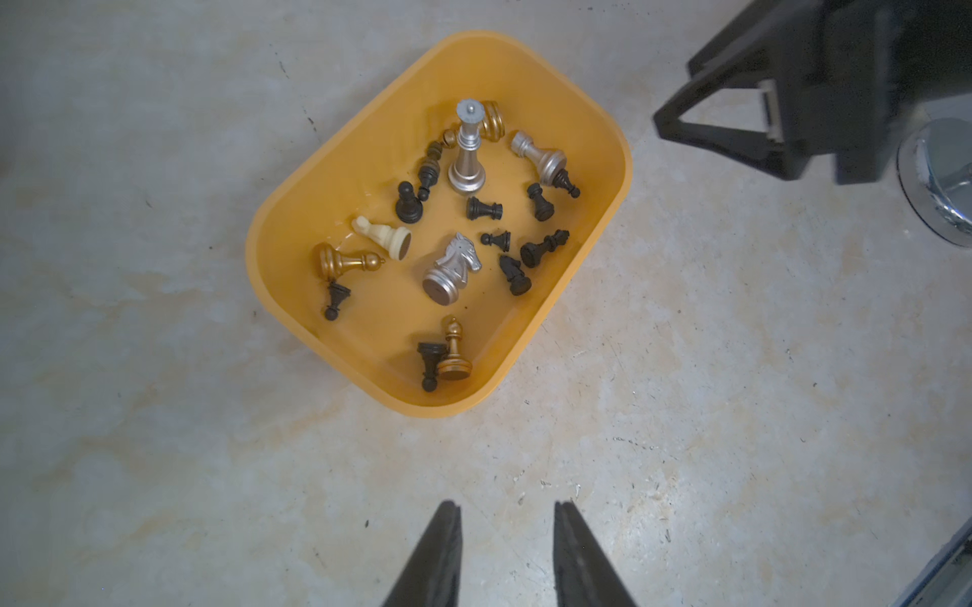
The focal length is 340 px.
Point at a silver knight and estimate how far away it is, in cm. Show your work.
Location: (453, 267)
Edges: (432, 299), (473, 244)
Apparent size = sqrt((473 - 432)^2 + (299 - 244)^2) = 69 px
Physical size: about 5.2 cm
Distance = focal length * physical size / apparent size = 340 * 5.2 / 69 = 25.6 cm
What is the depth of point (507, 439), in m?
0.249
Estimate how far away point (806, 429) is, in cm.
29.9
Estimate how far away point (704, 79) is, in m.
0.154
